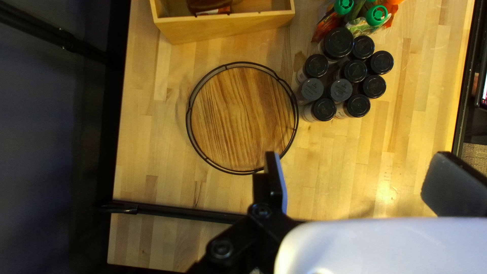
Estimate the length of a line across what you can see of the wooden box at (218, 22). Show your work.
Actual size: about 28.1 cm
Endpoints: (154, 22), (290, 22)
Size in pixels = 290 - 154 = 136 px
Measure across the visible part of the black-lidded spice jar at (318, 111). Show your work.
Actual size: about 4.0 cm
Endpoints: (318, 99), (319, 121)
Size in pixels = sqrt((319 - 318)^2 + (121 - 99)^2) = 22 px
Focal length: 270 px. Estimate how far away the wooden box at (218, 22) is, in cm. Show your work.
Depth = focal length * actual size / size in pixels = 270 * 28.1 / 136 = 55.8 cm
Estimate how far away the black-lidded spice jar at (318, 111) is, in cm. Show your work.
Depth = focal length * actual size / size in pixels = 270 * 4.0 / 22 = 49.1 cm
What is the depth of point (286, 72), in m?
0.60
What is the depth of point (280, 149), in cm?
58.8
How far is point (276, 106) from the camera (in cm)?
58.4
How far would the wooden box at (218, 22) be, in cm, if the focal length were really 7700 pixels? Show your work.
Depth = focal length * actual size / size in pixels = 7700 * 28.1 / 136 = 1591.0 cm
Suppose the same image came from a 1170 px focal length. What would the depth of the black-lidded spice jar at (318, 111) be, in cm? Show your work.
Depth = focal length * actual size / size in pixels = 1170 * 4.0 / 22 = 212.7 cm
